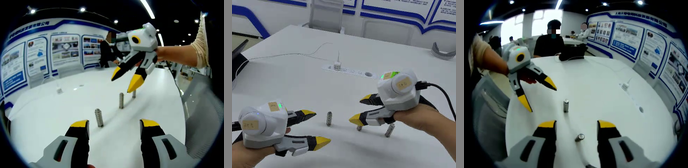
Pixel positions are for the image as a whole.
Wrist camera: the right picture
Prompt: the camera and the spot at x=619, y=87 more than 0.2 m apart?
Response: yes

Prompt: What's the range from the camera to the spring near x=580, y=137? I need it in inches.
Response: Estimated at 5.0 in.

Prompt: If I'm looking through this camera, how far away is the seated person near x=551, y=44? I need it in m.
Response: I'd estimate 0.908 m.

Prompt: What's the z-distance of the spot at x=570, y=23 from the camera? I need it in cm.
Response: Roughly 310.2 cm.

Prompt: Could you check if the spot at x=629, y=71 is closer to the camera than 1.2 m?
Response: yes

